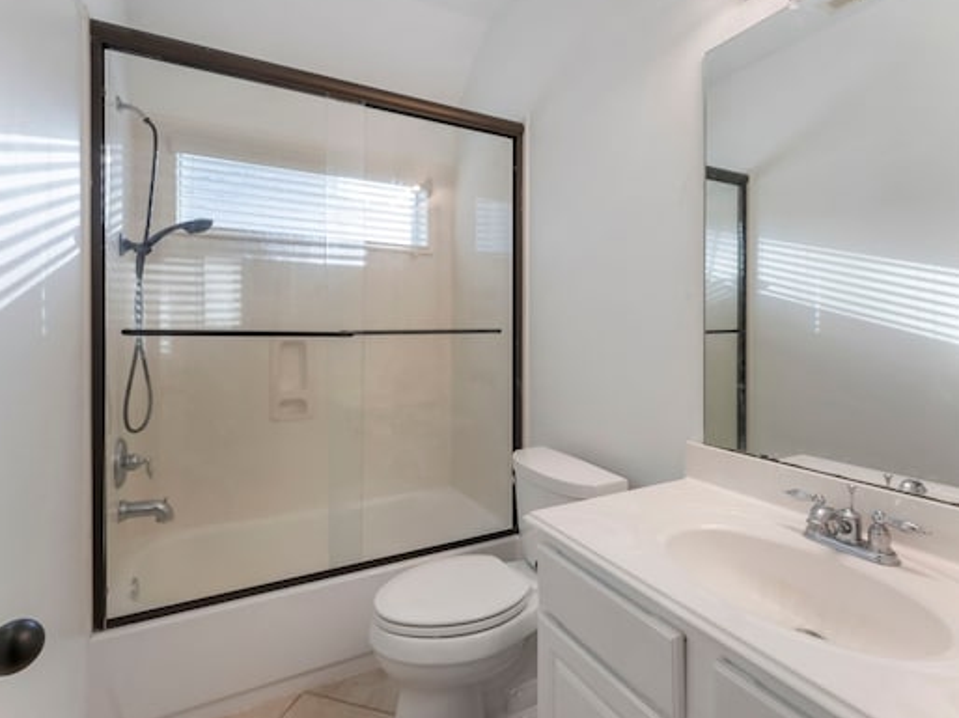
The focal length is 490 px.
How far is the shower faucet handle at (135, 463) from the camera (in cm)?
161.1
